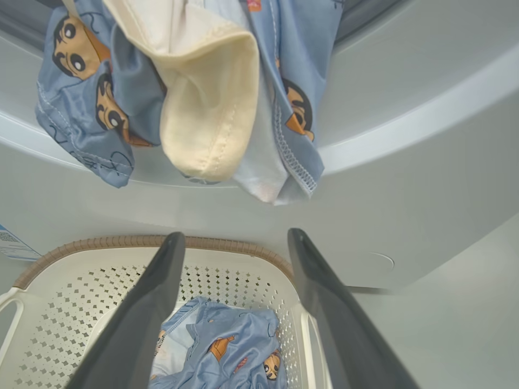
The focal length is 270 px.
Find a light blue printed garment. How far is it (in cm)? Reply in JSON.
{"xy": [97, 120], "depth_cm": 13.9}
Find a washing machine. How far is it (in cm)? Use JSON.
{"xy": [448, 112], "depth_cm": 16.2}
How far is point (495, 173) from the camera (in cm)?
18.8
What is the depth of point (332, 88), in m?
0.16
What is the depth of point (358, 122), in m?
0.18
